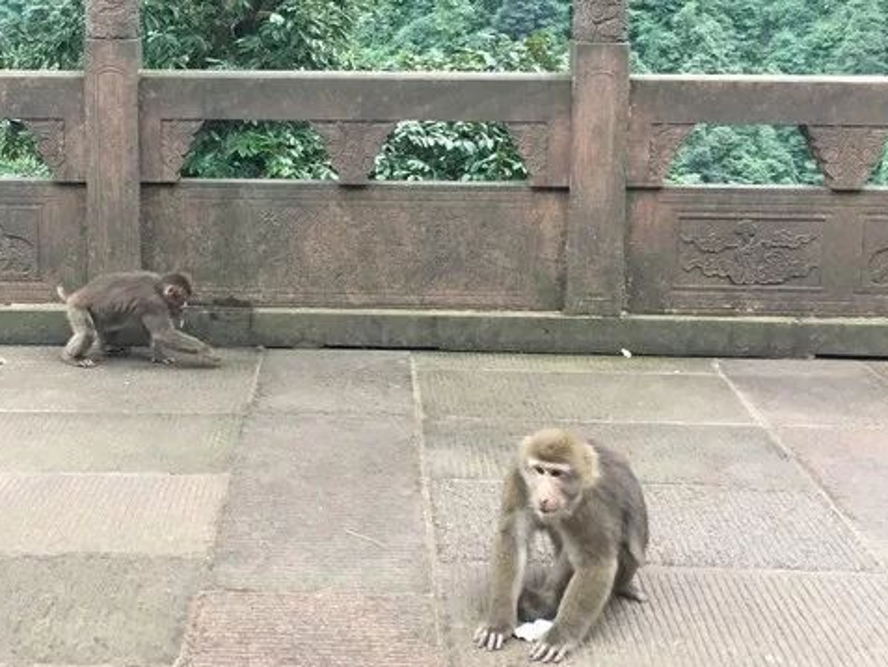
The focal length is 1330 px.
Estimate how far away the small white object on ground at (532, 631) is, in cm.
327.3
